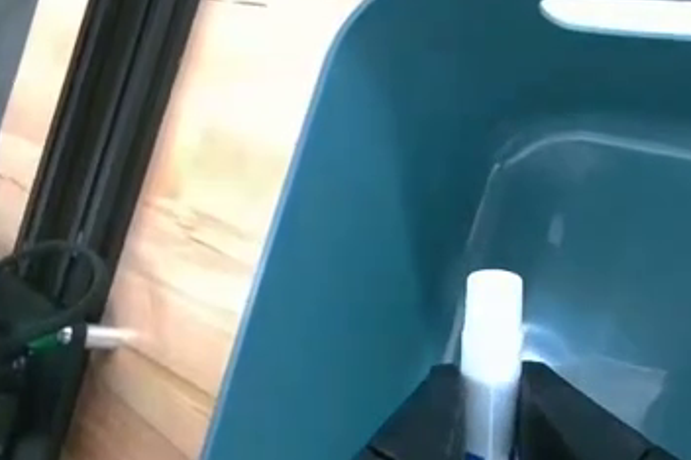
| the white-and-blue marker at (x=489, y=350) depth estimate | 9.8 cm |
